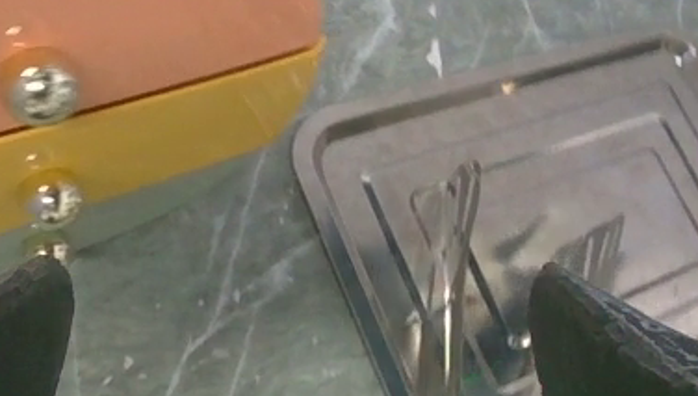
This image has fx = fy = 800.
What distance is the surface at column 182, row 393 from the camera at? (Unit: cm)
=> about 41.4 centimeters
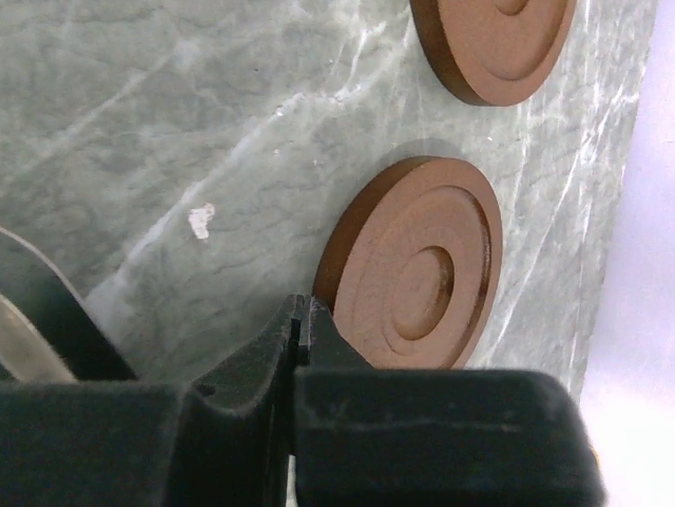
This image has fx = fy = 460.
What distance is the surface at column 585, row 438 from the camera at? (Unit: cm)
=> about 3.4 centimeters
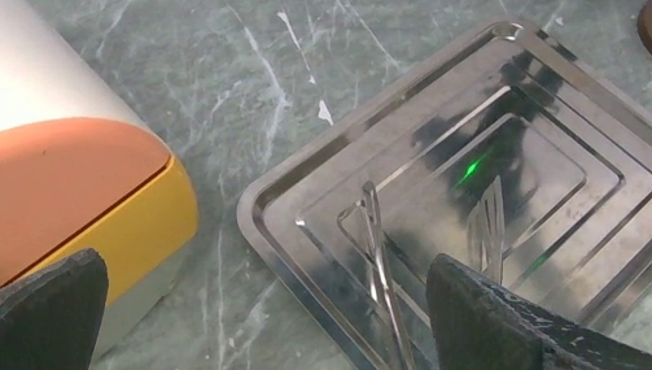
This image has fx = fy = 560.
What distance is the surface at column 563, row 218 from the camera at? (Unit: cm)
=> about 46.9 centimeters
